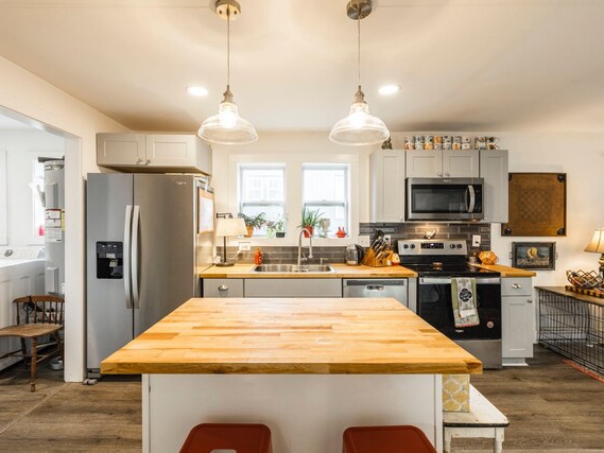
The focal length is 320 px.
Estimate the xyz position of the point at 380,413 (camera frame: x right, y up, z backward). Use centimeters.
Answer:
(31, -74, -127)

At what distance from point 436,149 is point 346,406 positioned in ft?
9.55

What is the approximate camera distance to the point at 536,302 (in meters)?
3.72

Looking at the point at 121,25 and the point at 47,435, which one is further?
the point at 47,435

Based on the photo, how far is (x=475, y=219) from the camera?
336 cm

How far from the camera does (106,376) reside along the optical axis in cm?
290

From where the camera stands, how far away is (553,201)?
3700mm

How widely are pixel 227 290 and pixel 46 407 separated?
1587 millimetres

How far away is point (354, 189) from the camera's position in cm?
370

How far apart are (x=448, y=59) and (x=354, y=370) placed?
2043 mm

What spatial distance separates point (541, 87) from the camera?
2575 mm

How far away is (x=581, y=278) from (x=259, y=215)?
347 cm

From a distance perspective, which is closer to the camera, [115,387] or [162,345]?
[162,345]

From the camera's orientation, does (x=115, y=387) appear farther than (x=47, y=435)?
Yes

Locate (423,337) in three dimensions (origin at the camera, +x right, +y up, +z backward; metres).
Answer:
(0.49, -0.46, -1.32)

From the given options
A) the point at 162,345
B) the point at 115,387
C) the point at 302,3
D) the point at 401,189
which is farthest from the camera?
the point at 401,189

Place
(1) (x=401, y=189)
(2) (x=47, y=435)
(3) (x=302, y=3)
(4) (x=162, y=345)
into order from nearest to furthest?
1. (4) (x=162, y=345)
2. (3) (x=302, y=3)
3. (2) (x=47, y=435)
4. (1) (x=401, y=189)

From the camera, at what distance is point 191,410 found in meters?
1.24

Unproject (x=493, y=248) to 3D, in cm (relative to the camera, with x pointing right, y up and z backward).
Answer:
(219, -26, -373)

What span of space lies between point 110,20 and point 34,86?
1.14m

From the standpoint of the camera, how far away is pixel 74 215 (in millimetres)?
2758

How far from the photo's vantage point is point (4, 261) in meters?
3.27

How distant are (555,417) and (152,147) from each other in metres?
3.99
